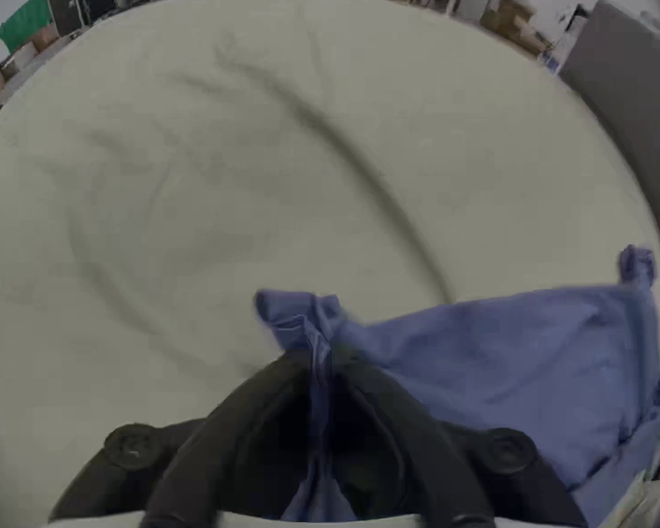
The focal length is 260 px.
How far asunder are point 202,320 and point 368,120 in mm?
215

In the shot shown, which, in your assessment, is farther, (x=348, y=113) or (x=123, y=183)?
(x=348, y=113)

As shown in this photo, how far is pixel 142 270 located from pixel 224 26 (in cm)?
46.6

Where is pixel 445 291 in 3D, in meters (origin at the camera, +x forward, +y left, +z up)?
(0.160, -0.077, -0.019)

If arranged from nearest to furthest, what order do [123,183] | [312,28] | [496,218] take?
1. [123,183]
2. [496,218]
3. [312,28]

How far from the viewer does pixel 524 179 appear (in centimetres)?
21.9

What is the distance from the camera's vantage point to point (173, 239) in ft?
0.485

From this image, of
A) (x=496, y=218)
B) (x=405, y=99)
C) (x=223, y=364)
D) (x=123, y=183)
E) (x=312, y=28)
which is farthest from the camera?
(x=312, y=28)

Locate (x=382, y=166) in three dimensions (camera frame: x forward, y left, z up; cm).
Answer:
(19.2, -4.3, 7.7)

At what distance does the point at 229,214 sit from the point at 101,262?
0.342 feet

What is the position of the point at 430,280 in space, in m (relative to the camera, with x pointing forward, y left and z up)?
(0.161, -0.066, -0.012)

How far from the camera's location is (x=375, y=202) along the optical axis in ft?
0.583

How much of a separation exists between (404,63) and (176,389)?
439 mm

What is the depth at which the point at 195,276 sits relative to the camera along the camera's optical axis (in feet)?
0.466

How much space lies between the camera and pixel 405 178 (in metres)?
0.190

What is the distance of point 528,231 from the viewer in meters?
0.192

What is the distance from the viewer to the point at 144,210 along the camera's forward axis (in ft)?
0.499

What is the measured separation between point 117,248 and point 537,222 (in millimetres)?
363

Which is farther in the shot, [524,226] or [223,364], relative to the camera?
[524,226]

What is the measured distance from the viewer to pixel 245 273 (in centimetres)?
14.7

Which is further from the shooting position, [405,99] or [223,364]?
[405,99]

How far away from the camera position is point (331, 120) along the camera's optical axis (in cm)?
20.6

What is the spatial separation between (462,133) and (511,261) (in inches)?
5.82
